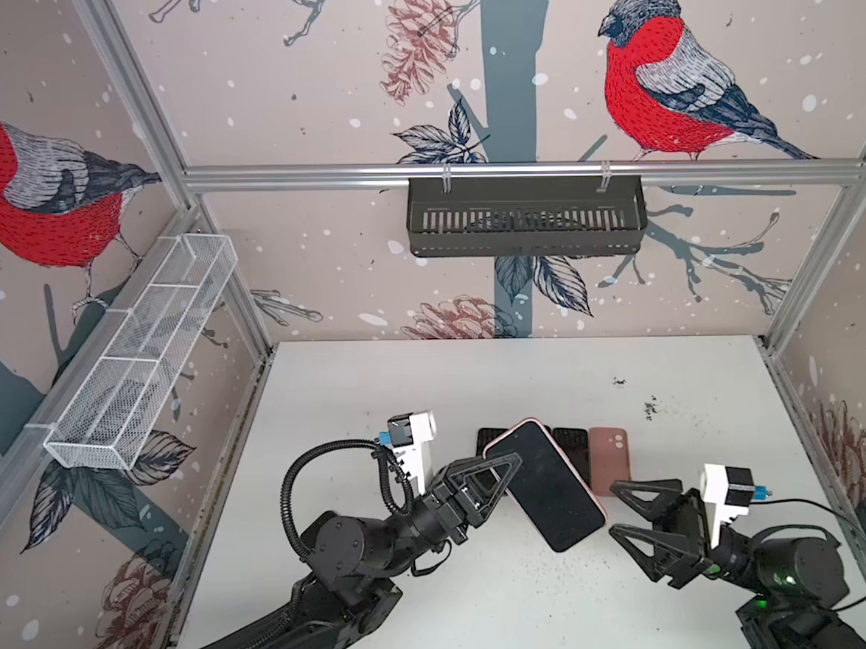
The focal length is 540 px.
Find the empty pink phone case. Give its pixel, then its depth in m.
(609, 448), 1.061 m
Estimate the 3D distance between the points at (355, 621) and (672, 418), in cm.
77.8
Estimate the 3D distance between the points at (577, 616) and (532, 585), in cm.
8.5
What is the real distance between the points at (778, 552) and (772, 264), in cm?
78.9
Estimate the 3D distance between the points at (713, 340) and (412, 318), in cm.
71.1
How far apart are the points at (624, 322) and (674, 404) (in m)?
0.238
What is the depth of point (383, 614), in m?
0.597
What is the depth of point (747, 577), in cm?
59.3
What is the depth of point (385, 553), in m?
0.550
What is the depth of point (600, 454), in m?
1.040
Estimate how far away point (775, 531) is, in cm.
56.6
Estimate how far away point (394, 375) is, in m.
1.203
